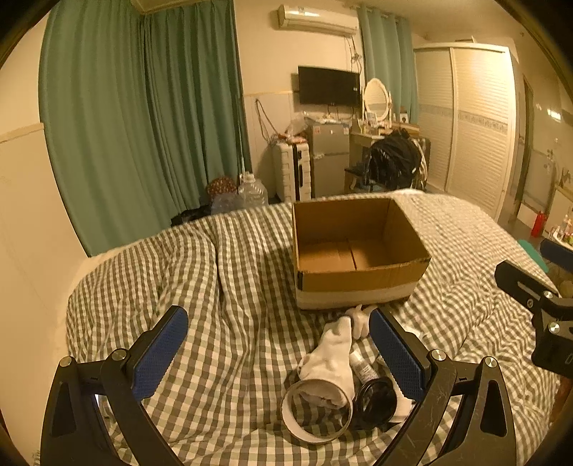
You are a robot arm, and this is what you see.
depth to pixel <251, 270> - 43 cm
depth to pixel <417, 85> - 167 cm
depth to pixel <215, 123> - 189 cm
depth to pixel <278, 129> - 201 cm
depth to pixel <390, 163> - 128 cm
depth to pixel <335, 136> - 178 cm
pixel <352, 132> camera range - 180 cm
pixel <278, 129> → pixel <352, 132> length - 74 cm
